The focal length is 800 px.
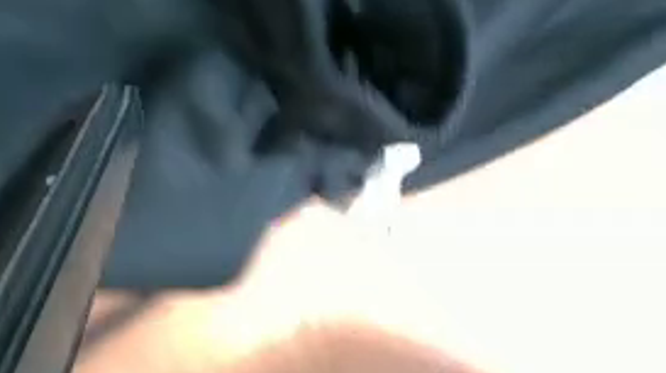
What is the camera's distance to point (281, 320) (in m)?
1.266

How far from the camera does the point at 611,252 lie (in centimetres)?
132.3

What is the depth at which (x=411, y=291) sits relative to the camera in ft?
4.236

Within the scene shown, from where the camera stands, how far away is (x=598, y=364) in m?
1.254

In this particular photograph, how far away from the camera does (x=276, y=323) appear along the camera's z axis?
4.146 feet

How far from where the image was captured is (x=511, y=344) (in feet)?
4.141

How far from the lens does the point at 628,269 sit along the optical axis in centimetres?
131.3
